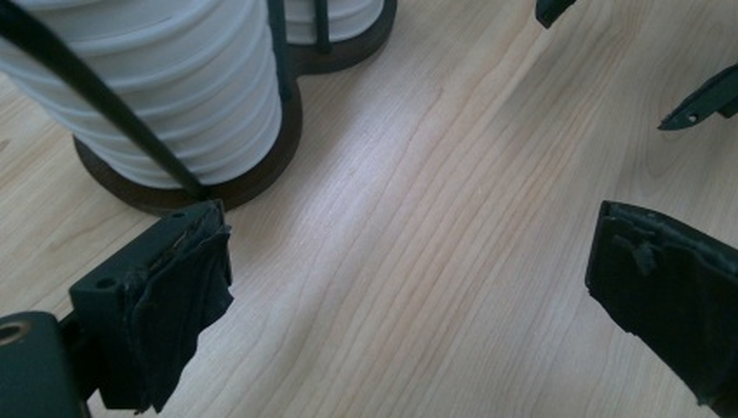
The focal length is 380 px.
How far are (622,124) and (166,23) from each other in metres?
0.242

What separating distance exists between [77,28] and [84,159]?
0.349 ft

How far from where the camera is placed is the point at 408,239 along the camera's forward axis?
0.185m

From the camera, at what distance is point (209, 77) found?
0.118 meters

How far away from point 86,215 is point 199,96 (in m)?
0.100

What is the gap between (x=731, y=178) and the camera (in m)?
0.220

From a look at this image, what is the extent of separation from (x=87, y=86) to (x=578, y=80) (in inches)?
9.86

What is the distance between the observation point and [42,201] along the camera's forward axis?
0.565 ft

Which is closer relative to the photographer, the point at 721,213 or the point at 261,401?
the point at 261,401

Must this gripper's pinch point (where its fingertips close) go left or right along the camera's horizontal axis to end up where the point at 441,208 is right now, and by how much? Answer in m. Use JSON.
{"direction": "right", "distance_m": 0.027}

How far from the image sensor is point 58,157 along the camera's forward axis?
0.180 meters

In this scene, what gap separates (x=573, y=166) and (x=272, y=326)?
0.180 metres

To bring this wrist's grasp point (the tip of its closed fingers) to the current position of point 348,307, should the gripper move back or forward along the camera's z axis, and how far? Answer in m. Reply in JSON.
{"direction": "forward", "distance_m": 0.057}

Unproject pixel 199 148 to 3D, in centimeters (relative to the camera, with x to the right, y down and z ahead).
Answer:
(-6.4, -2.3, 14.1)

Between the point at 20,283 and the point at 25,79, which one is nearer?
the point at 25,79

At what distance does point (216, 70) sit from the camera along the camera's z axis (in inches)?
4.64

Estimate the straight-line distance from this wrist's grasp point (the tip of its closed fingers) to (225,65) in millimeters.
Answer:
77

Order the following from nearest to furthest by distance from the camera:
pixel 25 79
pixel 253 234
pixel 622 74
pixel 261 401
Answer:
pixel 25 79, pixel 261 401, pixel 253 234, pixel 622 74

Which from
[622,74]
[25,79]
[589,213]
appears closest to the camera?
[25,79]

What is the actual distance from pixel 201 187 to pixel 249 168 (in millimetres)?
22

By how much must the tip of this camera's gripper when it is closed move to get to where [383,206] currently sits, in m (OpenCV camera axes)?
(-0.002, -0.009, 0.076)

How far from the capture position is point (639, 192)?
0.210 meters

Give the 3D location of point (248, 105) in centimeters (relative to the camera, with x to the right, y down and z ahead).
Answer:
(-4.6, -4.0, 14.4)

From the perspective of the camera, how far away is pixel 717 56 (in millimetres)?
255

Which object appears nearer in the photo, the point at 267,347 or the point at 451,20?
the point at 267,347

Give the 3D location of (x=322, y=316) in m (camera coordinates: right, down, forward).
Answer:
(-0.021, 0.048, 0.168)

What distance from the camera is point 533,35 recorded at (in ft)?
0.798
